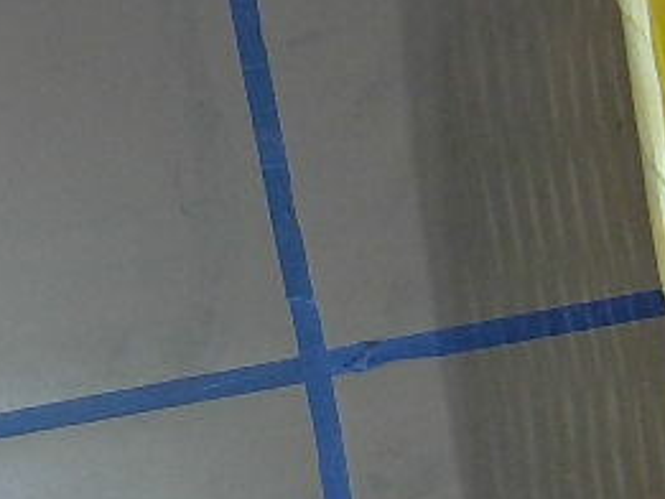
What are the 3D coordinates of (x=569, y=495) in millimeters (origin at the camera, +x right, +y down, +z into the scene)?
(86, 91, 447)

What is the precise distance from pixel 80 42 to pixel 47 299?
3.78 inches

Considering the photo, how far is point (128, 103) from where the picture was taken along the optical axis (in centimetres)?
43.4

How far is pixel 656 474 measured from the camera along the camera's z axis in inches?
17.62

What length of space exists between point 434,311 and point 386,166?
5.6 cm

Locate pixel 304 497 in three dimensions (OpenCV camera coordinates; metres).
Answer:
(-0.010, 0.093, 0.442)

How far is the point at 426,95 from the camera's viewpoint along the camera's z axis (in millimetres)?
440

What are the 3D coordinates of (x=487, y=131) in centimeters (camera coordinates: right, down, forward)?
(5.5, -4.2, 44.2)

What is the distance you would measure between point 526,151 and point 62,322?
0.592ft

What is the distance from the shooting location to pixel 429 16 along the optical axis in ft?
1.442

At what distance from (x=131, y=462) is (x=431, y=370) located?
0.117 metres

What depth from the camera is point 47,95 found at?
1.419 ft

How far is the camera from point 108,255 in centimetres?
43.5

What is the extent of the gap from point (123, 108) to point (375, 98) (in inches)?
3.62

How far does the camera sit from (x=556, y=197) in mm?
444

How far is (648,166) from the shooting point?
0.378 meters

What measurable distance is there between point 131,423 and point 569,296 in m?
0.167

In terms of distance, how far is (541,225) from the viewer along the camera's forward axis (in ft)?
1.455
